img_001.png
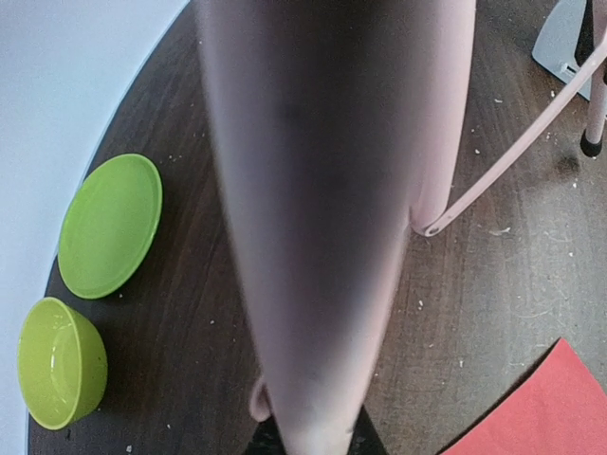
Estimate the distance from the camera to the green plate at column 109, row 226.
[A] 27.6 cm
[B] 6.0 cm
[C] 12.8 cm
A
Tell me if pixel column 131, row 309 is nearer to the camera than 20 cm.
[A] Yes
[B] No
B
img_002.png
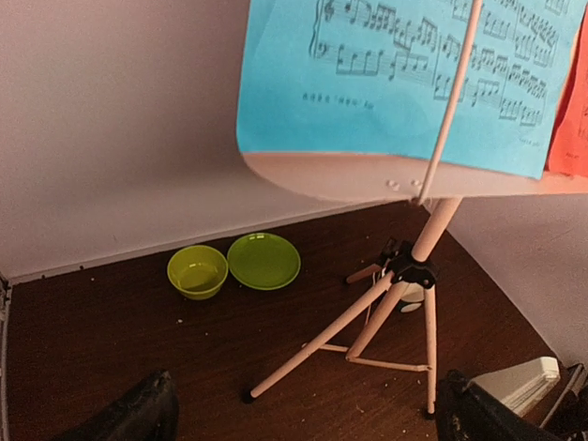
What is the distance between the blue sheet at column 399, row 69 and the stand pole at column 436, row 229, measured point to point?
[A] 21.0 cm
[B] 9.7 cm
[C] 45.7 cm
A
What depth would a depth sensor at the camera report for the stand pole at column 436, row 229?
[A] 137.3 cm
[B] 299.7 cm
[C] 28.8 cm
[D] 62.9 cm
C
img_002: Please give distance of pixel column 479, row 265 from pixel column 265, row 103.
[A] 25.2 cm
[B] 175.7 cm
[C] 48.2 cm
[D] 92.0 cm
D
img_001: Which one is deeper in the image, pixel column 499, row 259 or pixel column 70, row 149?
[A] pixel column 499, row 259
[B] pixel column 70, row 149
B
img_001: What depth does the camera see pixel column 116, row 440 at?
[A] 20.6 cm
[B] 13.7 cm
A
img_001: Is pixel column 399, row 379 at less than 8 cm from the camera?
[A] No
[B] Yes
A
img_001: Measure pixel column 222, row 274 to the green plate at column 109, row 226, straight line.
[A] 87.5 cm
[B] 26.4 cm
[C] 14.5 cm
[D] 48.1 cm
C
